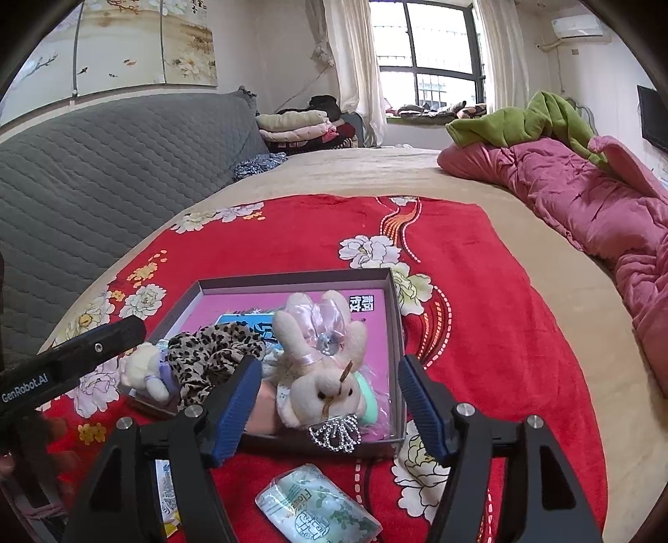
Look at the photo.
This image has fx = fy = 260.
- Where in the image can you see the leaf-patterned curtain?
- leaf-patterned curtain not visible
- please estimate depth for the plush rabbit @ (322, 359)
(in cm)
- 16.2 cm
